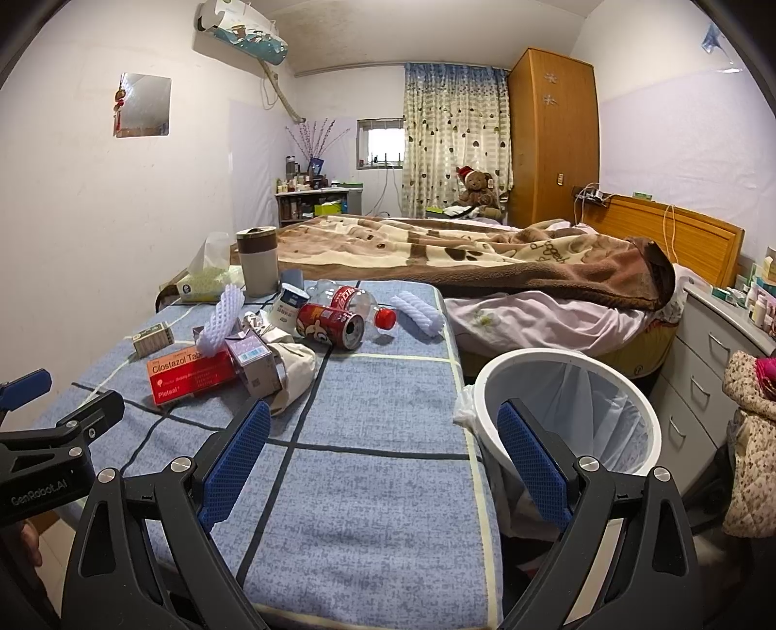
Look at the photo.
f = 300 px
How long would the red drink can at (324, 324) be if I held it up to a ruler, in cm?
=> 9.4 cm
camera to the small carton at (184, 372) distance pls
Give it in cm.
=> 29.4 cm
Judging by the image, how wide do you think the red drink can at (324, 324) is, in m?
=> 0.047 m
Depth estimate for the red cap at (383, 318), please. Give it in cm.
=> 40.7 cm
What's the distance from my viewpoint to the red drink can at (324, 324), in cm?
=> 38.3 cm
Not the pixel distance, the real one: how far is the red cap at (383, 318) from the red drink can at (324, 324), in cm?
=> 8.1 cm
